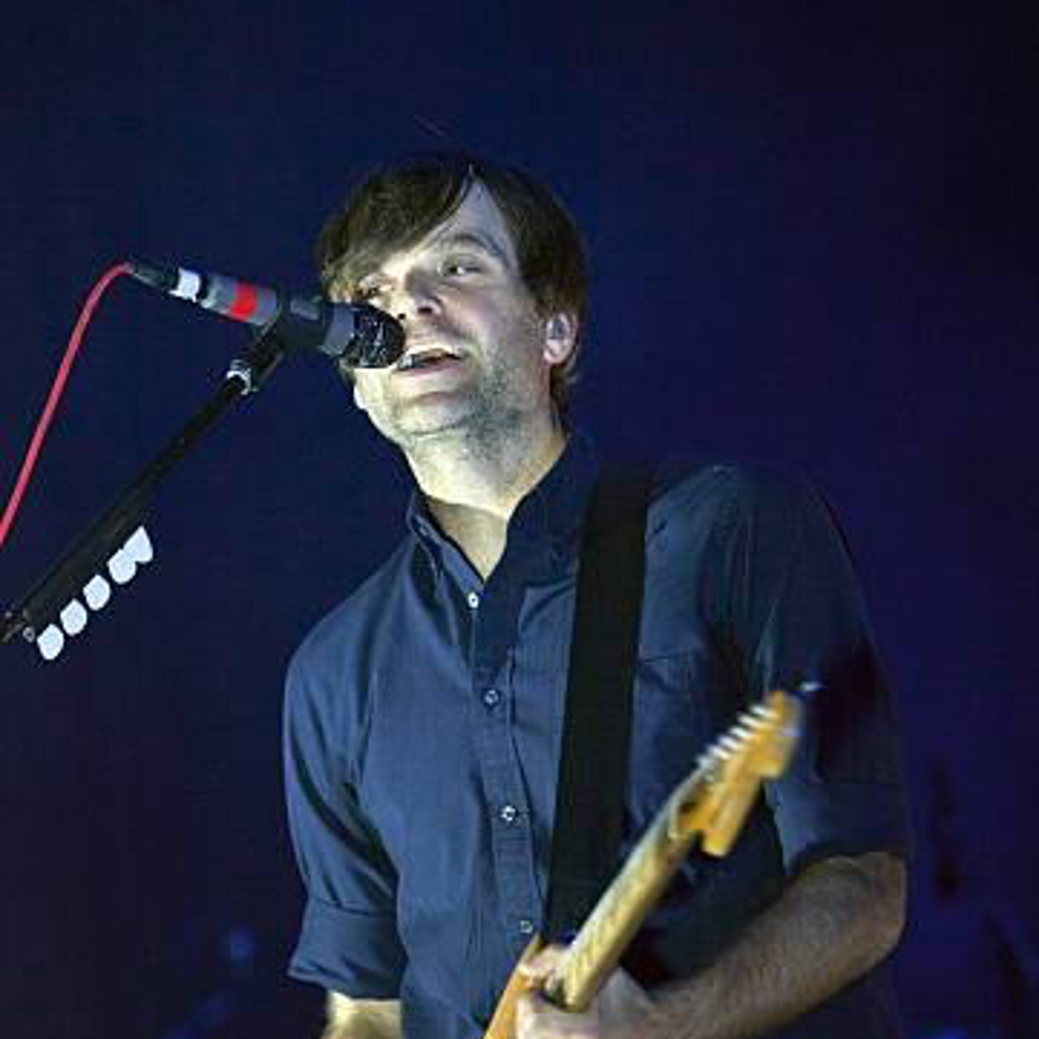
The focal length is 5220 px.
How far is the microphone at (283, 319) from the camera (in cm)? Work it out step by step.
Opposite edges: (129, 279), (405, 335)
Actual size parallel to the image plane ~ 20.8 cm
Size in the image = sqrt((405 - 129)**2 + (335 - 279)**2) = 282 px
Depth = focal length * actual size / size in the image = 5220 * 20.8 / 282 = 385.0 cm
